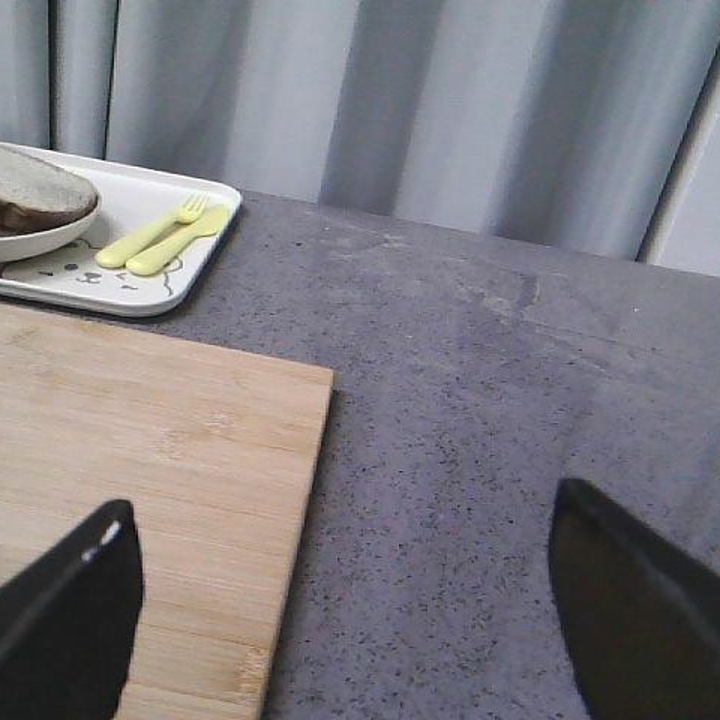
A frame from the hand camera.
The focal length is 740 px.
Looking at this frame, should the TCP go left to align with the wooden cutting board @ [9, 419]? yep
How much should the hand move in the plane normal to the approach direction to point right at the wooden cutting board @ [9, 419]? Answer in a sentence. It's 16.1cm to the left and 8.8cm down in the gripper's frame.
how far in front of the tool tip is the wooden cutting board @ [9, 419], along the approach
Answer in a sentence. Moving straight along its axis, the tool tip reaches the level of the wooden cutting board @ [9, 419] after 22.0cm.
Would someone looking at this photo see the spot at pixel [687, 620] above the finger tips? Nope.
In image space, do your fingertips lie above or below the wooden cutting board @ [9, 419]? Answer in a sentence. The fingertips appear below the wooden cutting board @ [9, 419] in the shot.
